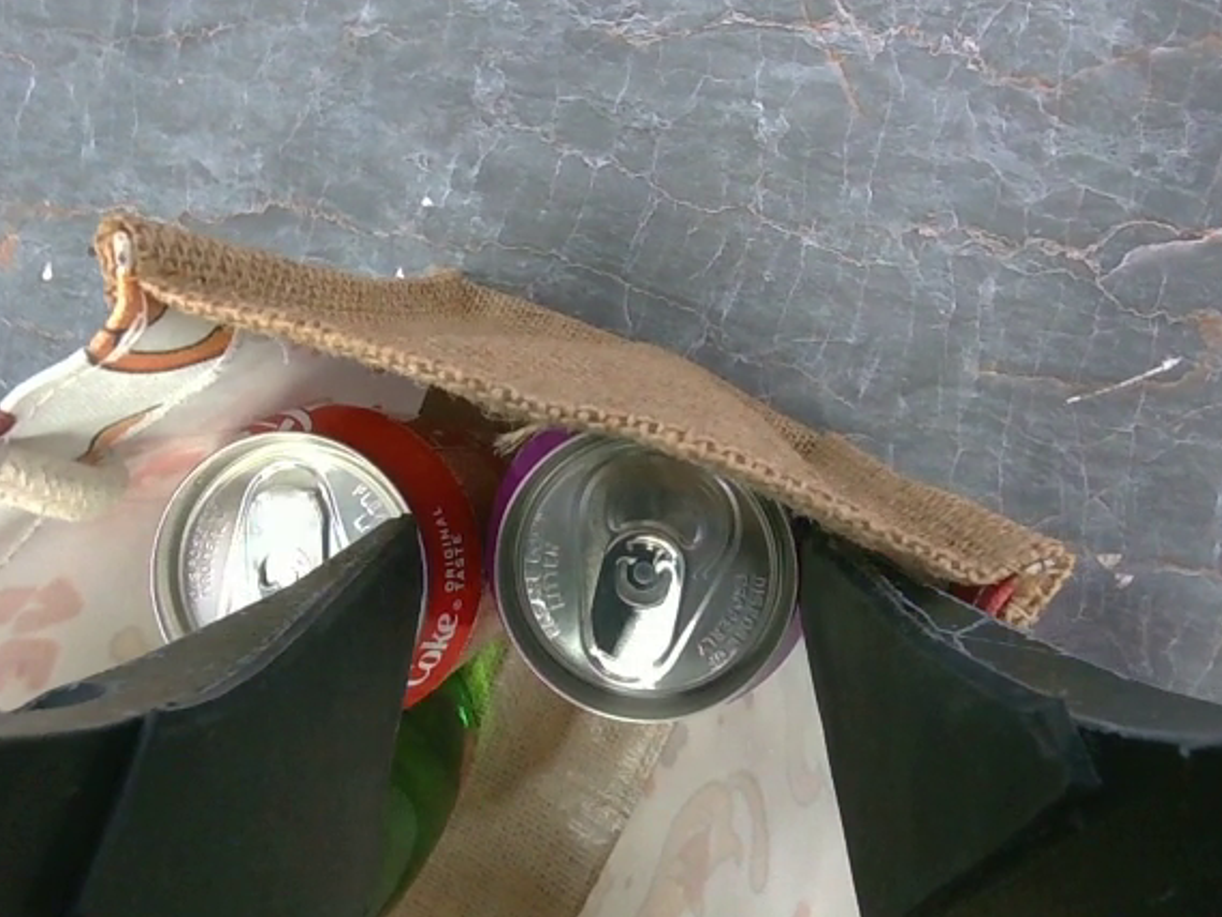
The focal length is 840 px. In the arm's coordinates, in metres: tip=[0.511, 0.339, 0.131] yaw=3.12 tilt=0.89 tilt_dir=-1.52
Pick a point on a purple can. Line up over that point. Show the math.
Purple can: at (645, 576)
Where the gripper would land: (608, 546)
Error right in the image ≈ 0.006 m
Error up in the image ≈ -0.005 m
Image right, in the arm's axes = (cos(yaw), sin(yaw)) = (cos(3.12), sin(3.12)) = (-1.000, 0.022)
Image up, in the arm's axes = (-sin(yaw), cos(yaw)) = (-0.022, -1.000)
Move = error right · image right + error up · image up = 0.006 · (-1.000, 0.022) + (-0.005) · (-0.022, -1.000) = (-0.006, 0.005) m
Goal = tip + move = (0.511, 0.339) + (-0.006, 0.005) = (0.505, 0.344) m
Distance to move = √((-0.006)² + 0.005²) = 0.008 m
Lined up before moving (within 0.02 m)? 0.008 < 0.02, so yes
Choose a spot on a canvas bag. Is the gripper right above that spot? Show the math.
Canvas bag: at (559, 776)
Where the gripper would land: (608, 546)
Error right in the image ≈ -0.028 m
Error up in the image ≈ -0.088 m
Image right, in the arm's axes = (cos(yaw), sin(yaw)) = (cos(3.12), sin(3.12)) = (-1.000, 0.022)
Image up, in the arm's axes = (-sin(yaw), cos(yaw)) = (-0.022, -1.000)
Move = error right · image right + error up · image up = -0.028 · (-1.000, 0.022) + (-0.088) · (-0.022, -1.000) = (0.030, 0.087) m
Goal = tip + move = (0.511, 0.339) + (0.030, 0.087) = (0.541, 0.426) m
Distance to move = √(0.030² + 0.087²) = 0.092 m
Lined up (within 0.02 m)? 0.092 ≥ 0.02, so no
